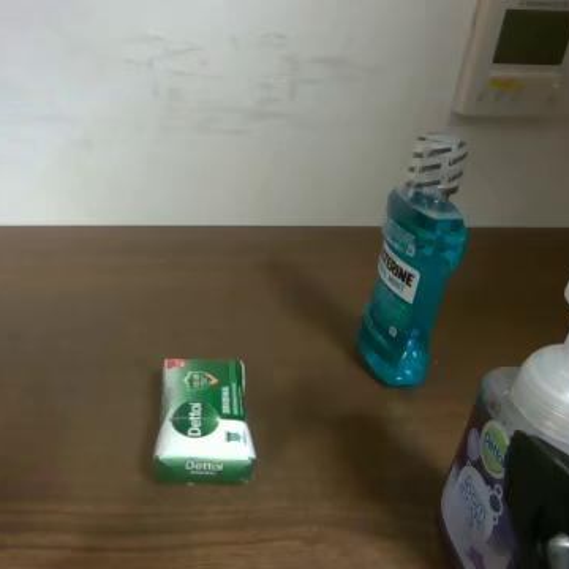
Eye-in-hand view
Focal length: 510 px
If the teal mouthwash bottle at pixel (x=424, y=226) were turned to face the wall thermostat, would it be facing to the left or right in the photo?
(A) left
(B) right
B
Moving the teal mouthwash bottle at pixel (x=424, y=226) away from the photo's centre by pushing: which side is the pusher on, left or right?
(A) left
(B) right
A
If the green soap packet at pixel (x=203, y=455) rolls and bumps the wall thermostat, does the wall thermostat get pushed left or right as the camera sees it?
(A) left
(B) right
B
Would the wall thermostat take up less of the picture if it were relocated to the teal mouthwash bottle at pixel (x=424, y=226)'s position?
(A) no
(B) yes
A
